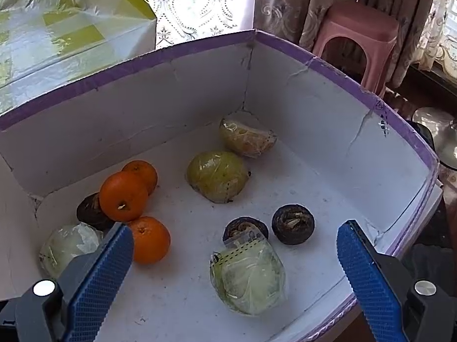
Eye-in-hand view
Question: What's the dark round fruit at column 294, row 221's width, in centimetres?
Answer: 3.9 centimetres

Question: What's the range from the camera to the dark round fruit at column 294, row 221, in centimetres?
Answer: 26.4 centimetres

